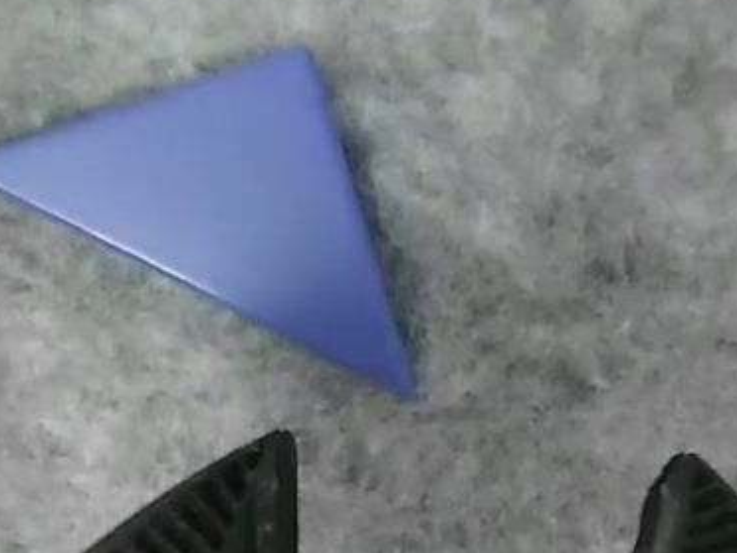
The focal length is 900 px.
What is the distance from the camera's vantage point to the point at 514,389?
5.21 inches

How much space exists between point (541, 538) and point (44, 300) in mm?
81

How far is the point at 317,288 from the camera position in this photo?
12.0cm

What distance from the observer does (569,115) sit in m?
0.127

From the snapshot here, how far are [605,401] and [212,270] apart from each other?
61 millimetres

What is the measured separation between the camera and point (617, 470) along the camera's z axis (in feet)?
0.445

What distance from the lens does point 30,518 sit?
0.130 meters

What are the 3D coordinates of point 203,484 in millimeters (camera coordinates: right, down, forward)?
(-20, 26, 109)

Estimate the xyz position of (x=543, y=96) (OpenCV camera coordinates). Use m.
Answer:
(0.024, -0.025, 0.126)

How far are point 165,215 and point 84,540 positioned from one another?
0.052m

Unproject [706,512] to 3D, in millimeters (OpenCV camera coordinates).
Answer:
(41, 29, 110)

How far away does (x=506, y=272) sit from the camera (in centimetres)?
13.0

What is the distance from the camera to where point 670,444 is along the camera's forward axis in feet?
0.446

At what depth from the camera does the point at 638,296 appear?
0.432ft

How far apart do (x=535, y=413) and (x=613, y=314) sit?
0.060ft

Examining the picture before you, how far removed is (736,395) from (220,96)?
8.6cm

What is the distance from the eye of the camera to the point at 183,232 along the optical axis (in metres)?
0.118
